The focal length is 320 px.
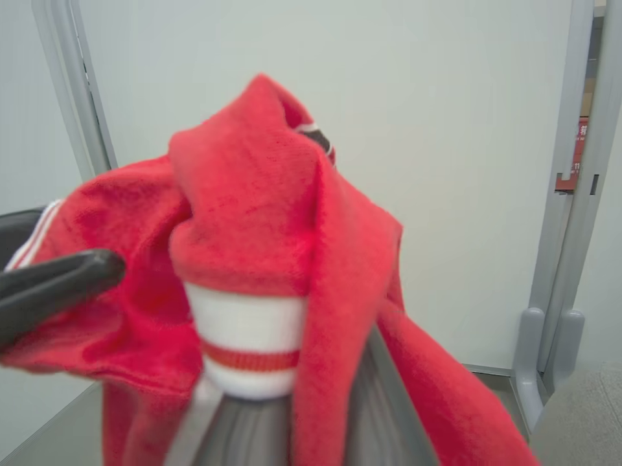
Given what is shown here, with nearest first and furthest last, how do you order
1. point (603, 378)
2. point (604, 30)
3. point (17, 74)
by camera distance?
1. point (603, 378)
2. point (604, 30)
3. point (17, 74)

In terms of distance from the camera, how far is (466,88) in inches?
21.10

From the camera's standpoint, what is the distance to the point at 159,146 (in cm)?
74.5

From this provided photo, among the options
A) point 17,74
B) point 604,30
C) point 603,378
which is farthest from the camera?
point 17,74

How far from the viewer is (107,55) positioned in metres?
0.698

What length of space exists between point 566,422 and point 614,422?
0.200 feet

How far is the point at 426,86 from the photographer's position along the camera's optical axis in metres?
0.552

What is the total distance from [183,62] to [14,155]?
14.52 inches

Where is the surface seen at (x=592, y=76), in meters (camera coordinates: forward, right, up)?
(0.484, 0.441, 0.246)

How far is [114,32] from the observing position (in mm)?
675

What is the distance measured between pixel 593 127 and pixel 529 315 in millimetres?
353

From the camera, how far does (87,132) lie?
0.730 m

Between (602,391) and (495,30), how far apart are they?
0.522 meters

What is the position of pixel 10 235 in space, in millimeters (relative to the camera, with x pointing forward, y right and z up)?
(114, -114, -1)

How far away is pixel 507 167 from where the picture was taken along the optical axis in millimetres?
557

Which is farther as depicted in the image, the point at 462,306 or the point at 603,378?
the point at 462,306

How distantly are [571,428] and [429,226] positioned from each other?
37.2 cm

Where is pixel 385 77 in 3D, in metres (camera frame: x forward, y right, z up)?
(0.565, 0.134, 0.277)

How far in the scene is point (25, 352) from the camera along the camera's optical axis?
0.079m

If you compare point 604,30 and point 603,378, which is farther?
point 604,30

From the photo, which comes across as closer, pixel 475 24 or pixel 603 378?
pixel 603 378

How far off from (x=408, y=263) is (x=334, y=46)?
0.444 metres

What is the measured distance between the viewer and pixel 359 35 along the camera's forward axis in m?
0.553
